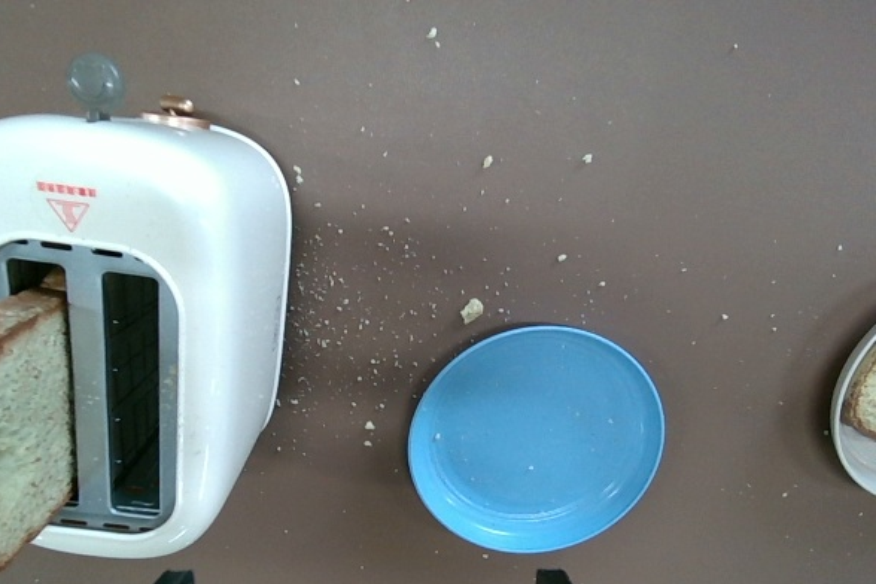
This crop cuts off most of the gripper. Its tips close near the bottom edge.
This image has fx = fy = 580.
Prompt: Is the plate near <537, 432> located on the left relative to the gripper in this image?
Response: No

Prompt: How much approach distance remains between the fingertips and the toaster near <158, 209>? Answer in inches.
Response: In the pointing direction, the distance still to close between the jaws and the toaster near <158, 209> is 3.5in.

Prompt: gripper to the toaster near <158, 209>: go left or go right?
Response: With the gripper as reference, the toaster near <158, 209> sits to the left.

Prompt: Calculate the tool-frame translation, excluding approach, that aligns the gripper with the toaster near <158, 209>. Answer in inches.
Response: The in-plane displacement from the gripper axis to the toaster near <158, 209> amounts to 3.7in to the left and 4.7in up.

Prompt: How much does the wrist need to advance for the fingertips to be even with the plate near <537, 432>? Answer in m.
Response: Measured along the approach axis, the fingertips are short of the plate near <537, 432> by 0.295m.

